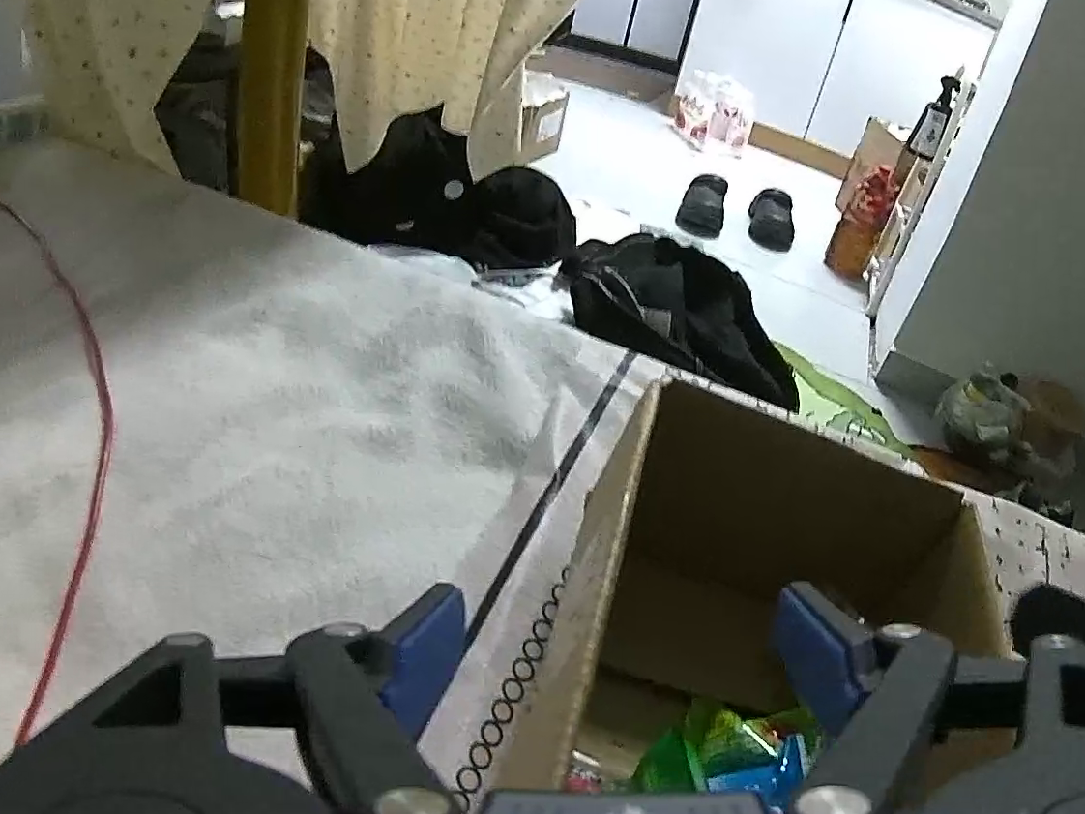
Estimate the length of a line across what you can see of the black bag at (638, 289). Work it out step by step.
Actual size ≈ 35.5 cm
Opposite edges: (563, 261), (770, 340)
Size in the image = sqrt((770 - 563)^2 + (340 - 261)^2) = 222 px
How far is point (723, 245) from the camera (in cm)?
169.3
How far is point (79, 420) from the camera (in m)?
0.32
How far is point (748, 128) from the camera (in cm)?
216.1
